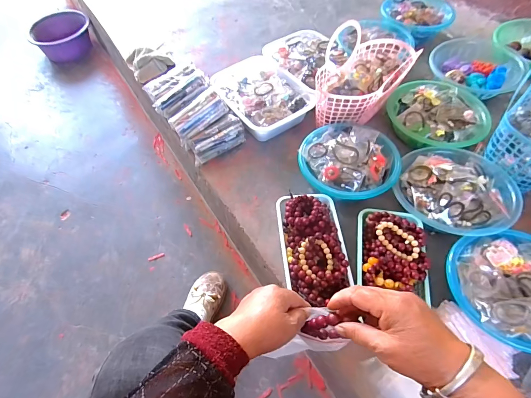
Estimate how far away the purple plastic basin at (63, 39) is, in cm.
139.0
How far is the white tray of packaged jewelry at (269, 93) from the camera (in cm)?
89.7
